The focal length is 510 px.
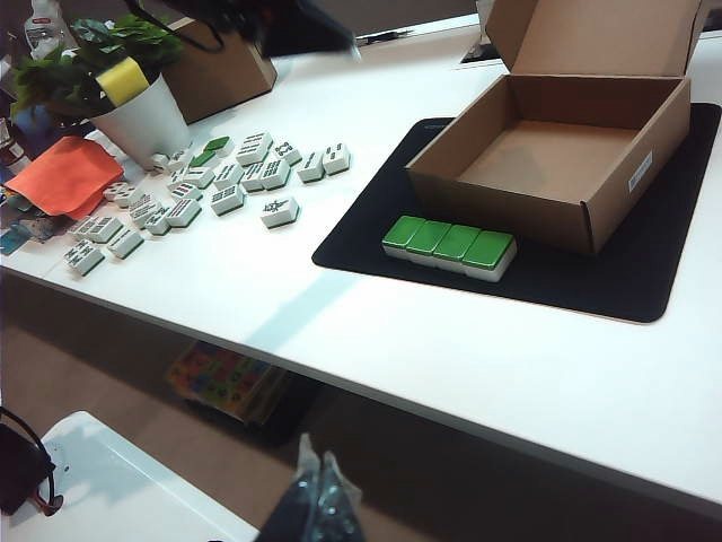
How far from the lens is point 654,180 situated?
47.6cm

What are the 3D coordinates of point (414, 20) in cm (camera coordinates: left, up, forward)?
(-8.6, 45.6, 94.6)

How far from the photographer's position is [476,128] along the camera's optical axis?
0.591m

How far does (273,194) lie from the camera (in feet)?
2.459

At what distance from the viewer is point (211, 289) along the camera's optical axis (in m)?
0.638

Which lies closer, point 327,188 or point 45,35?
point 327,188

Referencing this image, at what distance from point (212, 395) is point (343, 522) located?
1.376 m

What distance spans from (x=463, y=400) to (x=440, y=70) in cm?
60.3

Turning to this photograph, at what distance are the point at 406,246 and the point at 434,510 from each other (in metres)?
0.827

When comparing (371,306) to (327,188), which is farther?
(327,188)

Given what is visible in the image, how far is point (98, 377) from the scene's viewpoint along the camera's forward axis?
1.890 m

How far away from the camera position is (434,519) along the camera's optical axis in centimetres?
110.7

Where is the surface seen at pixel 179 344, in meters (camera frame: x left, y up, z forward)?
(0.670, -0.270, 1.838)

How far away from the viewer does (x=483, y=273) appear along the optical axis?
460mm

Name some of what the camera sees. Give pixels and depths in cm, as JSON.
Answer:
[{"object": "potted plant", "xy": [137, 114], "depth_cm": 92.0}, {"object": "paper box", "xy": [565, 169], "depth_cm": 53.3}]

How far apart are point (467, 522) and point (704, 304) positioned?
86.7 cm

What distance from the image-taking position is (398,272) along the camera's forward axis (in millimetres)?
524
